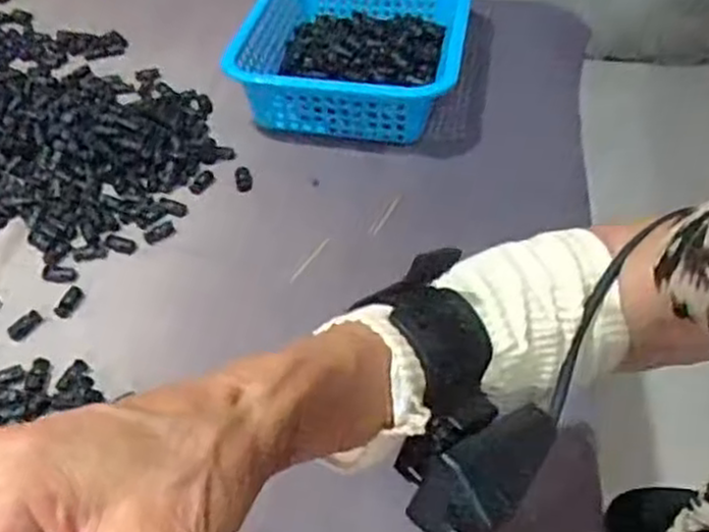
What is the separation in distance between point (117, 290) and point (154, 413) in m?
0.45

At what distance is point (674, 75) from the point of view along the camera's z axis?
85.58 inches

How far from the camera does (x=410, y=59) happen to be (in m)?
0.81

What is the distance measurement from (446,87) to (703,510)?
44.2 cm

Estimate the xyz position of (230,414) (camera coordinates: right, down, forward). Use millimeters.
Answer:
(-35, 42, 216)

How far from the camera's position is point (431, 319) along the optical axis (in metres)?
0.30

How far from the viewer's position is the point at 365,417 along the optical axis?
0.918 feet

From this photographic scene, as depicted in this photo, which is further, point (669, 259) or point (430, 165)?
point (430, 165)

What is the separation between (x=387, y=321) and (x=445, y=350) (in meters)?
0.03

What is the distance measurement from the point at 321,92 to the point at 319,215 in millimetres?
115

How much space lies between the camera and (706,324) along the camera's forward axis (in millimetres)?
321

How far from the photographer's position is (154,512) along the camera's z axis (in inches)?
7.20

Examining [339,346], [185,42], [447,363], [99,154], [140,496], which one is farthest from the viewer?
[185,42]

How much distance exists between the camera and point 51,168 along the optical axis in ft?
2.30

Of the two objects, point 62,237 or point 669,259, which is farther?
point 62,237

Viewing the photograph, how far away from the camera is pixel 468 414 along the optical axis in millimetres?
299

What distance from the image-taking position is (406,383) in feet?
0.90

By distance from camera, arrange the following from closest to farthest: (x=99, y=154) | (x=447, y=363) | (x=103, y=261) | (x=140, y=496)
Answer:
(x=140, y=496) < (x=447, y=363) < (x=103, y=261) < (x=99, y=154)

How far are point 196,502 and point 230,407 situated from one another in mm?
35

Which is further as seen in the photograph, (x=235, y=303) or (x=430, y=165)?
(x=430, y=165)

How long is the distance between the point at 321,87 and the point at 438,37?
0.21 m

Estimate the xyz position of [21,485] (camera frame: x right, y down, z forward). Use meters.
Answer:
(-0.080, 0.053, 0.176)

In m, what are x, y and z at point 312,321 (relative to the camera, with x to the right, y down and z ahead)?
(-0.038, 0.048, 0.670)
